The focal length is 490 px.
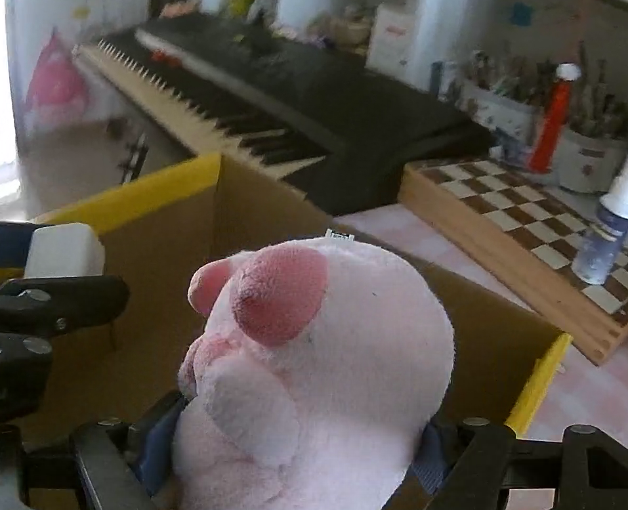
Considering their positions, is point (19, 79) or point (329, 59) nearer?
point (329, 59)

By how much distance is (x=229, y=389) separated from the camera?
0.091 m

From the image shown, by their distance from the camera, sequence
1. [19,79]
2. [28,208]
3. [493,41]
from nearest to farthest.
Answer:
[493,41]
[28,208]
[19,79]

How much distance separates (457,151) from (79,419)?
0.501 metres

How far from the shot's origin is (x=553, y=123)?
1.642 ft

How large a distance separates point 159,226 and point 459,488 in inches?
10.03

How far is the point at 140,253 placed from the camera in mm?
284

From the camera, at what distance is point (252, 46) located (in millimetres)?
850

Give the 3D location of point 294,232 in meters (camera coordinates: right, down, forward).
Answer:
(-0.011, -0.013, 0.285)

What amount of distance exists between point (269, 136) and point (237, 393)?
0.535m

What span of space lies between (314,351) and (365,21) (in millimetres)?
939

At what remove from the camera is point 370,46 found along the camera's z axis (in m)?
0.815

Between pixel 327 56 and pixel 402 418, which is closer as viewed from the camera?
pixel 402 418

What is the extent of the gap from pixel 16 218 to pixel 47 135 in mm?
656

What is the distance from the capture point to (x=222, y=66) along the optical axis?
0.779 metres

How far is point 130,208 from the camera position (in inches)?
10.33

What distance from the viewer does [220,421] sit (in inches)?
3.61

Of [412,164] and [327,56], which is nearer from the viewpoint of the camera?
[412,164]

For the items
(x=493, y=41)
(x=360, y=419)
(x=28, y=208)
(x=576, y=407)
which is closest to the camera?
(x=360, y=419)

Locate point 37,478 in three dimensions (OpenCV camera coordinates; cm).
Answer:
(-5.0, 4.0, 7.2)

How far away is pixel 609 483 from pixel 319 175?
0.448 metres

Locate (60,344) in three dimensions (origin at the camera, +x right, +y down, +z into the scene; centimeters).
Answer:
(-15.2, 5.3, 26.4)

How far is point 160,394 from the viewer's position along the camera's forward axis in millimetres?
285
